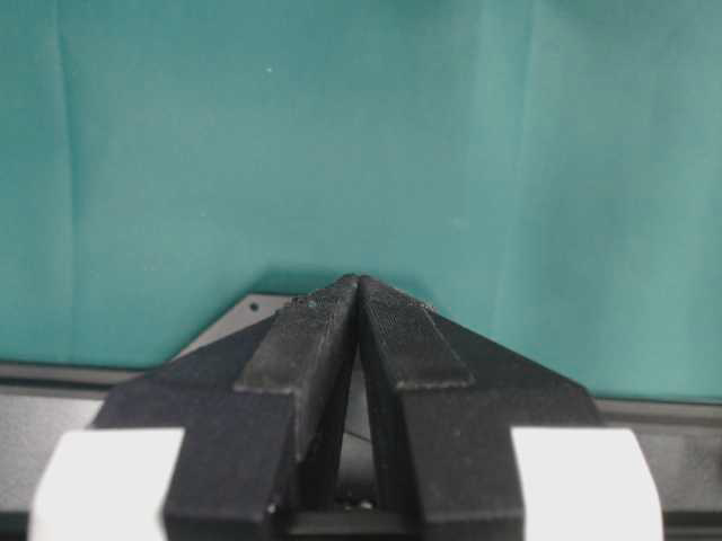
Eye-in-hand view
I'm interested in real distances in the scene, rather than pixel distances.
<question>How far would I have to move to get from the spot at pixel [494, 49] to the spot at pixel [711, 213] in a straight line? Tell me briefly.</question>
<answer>~0.152 m</answer>
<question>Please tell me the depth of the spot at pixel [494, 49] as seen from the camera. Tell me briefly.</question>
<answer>0.368 m from the camera.</answer>
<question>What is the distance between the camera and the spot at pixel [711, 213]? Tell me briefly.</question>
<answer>Looks like 0.395 m.</answer>
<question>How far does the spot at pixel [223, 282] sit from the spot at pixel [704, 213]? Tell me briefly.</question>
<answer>Estimated: 0.269 m.</answer>
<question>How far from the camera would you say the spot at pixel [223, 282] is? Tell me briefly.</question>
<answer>0.403 m.</answer>
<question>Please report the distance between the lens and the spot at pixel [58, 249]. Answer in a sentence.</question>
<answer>I'd estimate 0.396 m.</answer>
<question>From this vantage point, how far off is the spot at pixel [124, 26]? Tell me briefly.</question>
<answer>Maybe 0.363 m.</answer>
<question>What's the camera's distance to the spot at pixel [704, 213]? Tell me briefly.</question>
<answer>0.395 m, roughly.</answer>
